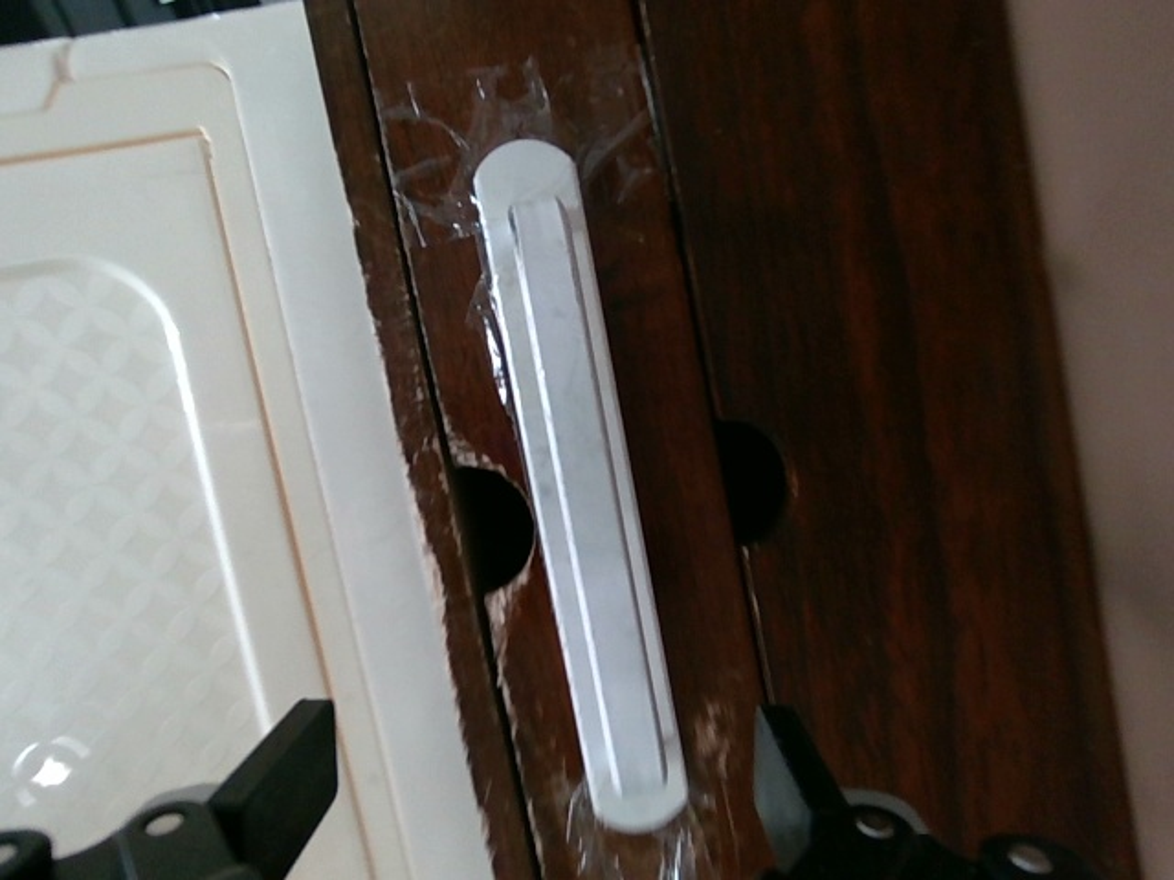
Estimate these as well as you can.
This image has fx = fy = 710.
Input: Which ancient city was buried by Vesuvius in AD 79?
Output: Pompeii was buried when Vesuvius erupted in AD 79, as was nearby Herculaneum.
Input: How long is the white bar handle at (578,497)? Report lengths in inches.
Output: 8.4 inches
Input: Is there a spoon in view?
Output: No, there is no spoon in view.
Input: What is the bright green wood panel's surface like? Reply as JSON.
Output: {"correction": "the wood is dark reddish-brown, not bright green", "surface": "wood grain, with some scuffed and chipped spots"}
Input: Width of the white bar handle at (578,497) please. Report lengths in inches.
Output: 1.1 inches
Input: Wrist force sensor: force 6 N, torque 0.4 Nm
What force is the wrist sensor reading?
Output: The wrist sensor reads a force of 6 N.
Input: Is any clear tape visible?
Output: Yes, there is clear tape around the ends of the long bar.
